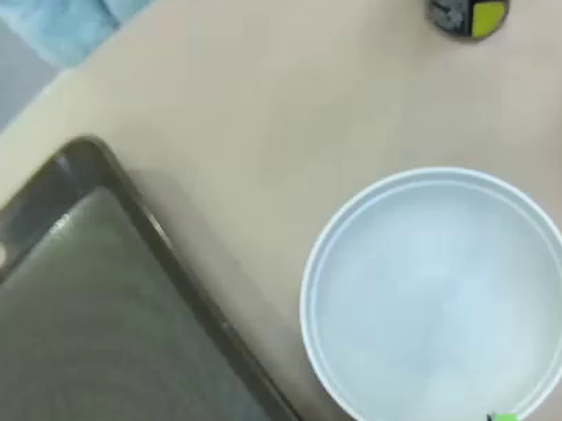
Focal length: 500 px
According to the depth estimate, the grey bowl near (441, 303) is 22.9 centimetres from the camera.
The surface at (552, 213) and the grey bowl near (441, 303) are 7.4 centimetres apart.
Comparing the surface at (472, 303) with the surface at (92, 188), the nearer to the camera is the surface at (472, 303).
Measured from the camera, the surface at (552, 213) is 22.7 centimetres away.
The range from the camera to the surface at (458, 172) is 19.8 centimetres.
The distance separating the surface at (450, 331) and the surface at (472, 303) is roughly 1.7 centimetres.
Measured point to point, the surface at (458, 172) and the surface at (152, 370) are 18.2 centimetres apart.
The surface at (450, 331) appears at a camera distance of 22.5 centimetres.
